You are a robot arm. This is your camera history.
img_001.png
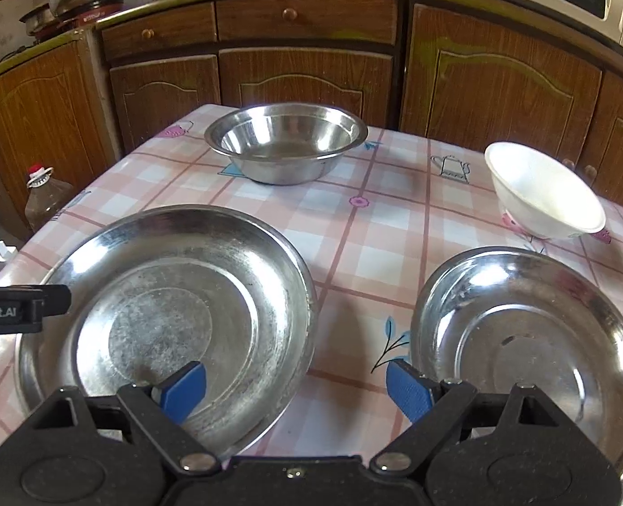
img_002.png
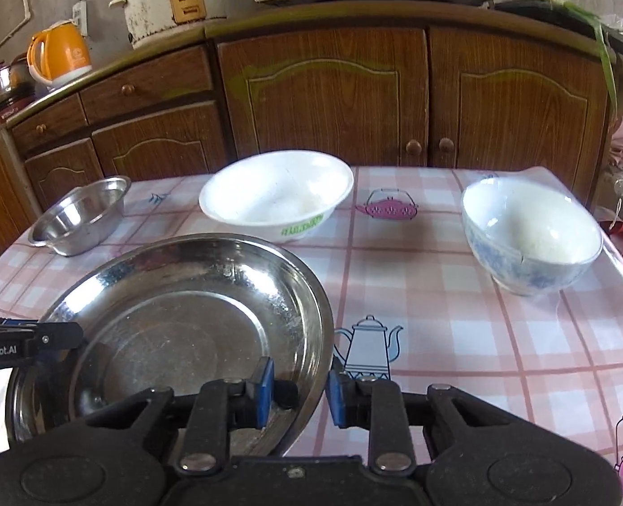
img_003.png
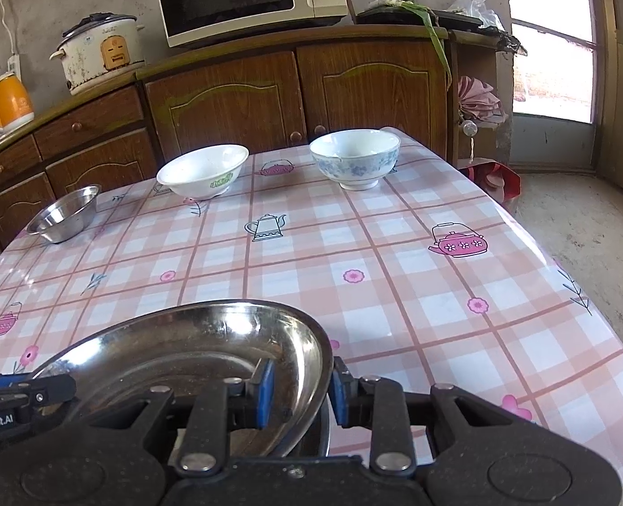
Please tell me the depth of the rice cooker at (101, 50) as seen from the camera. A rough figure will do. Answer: About 71 cm from the camera.
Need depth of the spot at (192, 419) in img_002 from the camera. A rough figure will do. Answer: I'd say 7 cm.
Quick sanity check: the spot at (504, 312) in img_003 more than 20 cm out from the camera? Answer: Yep
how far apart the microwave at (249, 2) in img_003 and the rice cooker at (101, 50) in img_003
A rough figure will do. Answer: About 46 cm, straight-line.
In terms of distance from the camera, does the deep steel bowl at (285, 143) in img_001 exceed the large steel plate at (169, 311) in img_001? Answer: Yep
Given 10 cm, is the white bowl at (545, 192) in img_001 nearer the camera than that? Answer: Nope
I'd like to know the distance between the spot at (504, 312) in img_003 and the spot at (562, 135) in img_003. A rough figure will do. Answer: Estimated: 192 cm.
